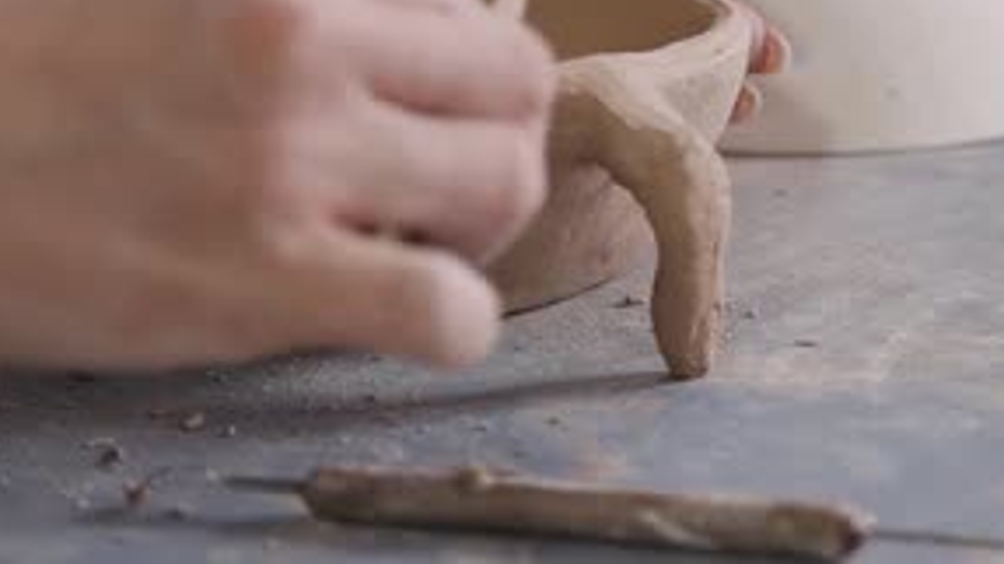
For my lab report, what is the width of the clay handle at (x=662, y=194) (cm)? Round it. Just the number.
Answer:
2
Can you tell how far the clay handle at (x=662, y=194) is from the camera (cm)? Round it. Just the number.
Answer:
89
